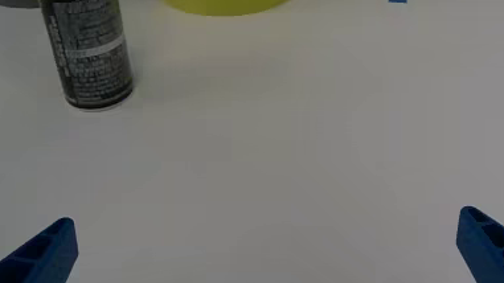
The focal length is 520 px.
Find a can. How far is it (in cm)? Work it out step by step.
Pixel: (78, 4)
Opposite edges: (50, 39), (121, 22)
Span in pixels = sqrt((121 - 50)**2 + (39 - 22)**2) = 73 px
True span ~ 4.8 cm
Depth = focal length * true span / span in pixels = 520 * 4.8 / 73 = 34.2 cm
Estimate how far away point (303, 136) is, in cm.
35.7
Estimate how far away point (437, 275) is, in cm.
26.2
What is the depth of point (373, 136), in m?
0.36
